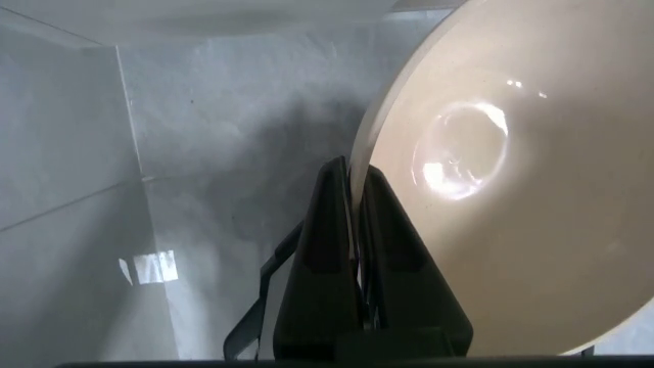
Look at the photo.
the bowl seen at (512, 175) ↔ the point at (56, 318) distance	50 centimeters.
the bowl seen at (512, 175) depth from viewpoint	17 centimeters.
distance between the point at (436, 204) and the point at (517, 59)	7 centimeters.
viewer distance to the point at (436, 204)	17 centimeters.
